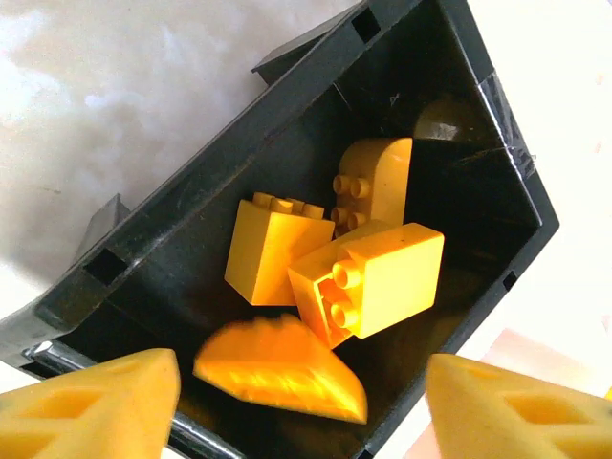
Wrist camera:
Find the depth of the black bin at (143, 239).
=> Around 0.092 m.
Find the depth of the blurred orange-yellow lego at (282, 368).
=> Around 0.134 m.
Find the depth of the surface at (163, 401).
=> Around 0.085 m.
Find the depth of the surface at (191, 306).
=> Around 0.174 m.
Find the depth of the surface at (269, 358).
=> Around 0.140 m.
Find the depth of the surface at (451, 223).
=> Around 0.184 m.
